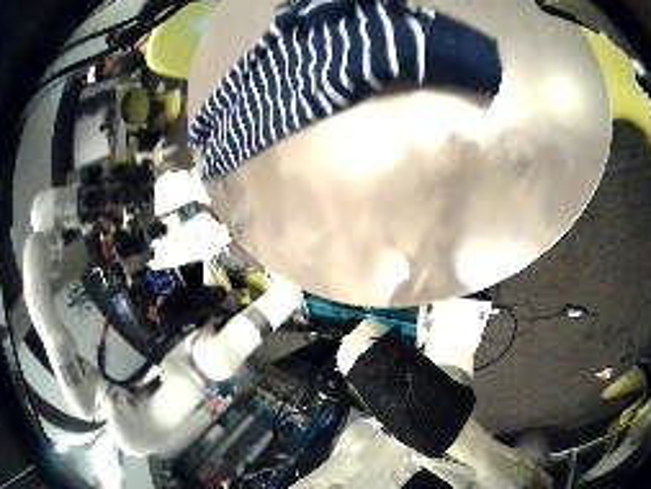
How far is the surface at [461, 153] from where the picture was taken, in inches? 7.1in
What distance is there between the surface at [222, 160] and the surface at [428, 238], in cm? 43.8cm
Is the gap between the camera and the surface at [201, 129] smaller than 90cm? Yes
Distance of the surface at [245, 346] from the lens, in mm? 411mm
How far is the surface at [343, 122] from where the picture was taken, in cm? 24.6cm
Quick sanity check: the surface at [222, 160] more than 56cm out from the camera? No
